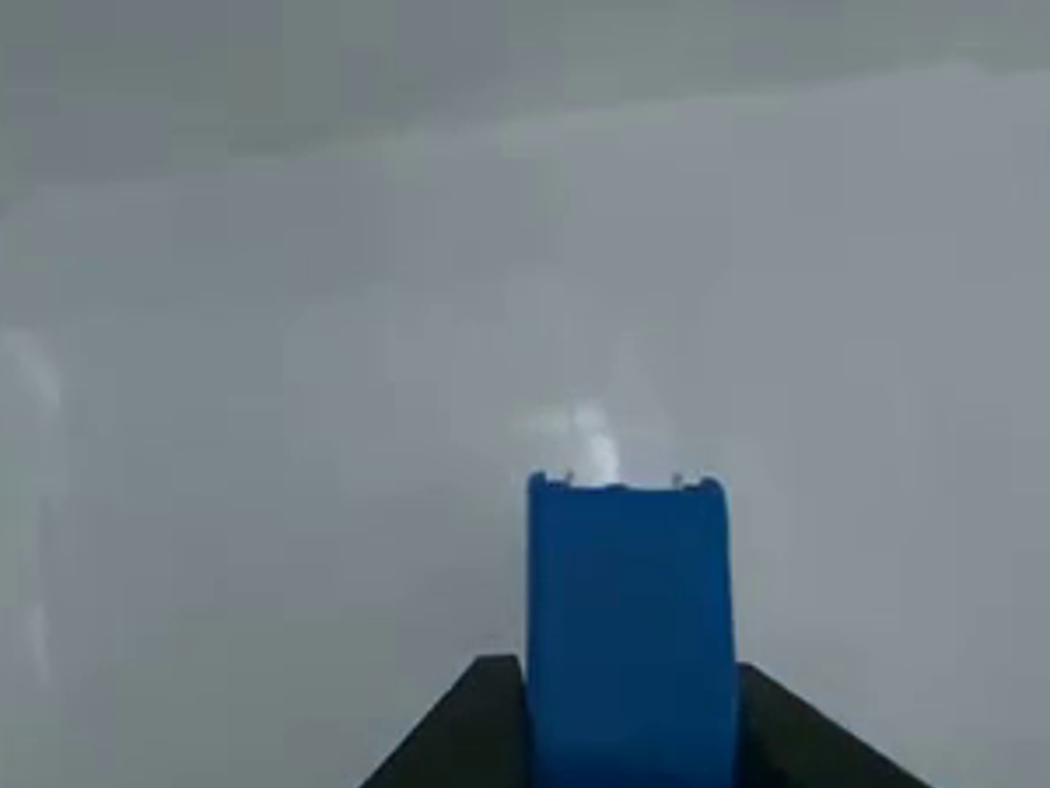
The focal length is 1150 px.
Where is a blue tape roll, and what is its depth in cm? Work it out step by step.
Position in the image: (628, 653)
Edge pixels: (530, 705), (736, 705)
Size in pixels = 736 - 530 = 206 px
Real size ~ 1.6 cm
Depth = focal length * real size / size in pixels = 1150 * 1.6 / 206 = 8.9 cm
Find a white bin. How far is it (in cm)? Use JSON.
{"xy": [82, 232], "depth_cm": 15.2}
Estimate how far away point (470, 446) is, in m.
0.152
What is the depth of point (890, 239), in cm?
15.5
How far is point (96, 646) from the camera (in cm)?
14.9
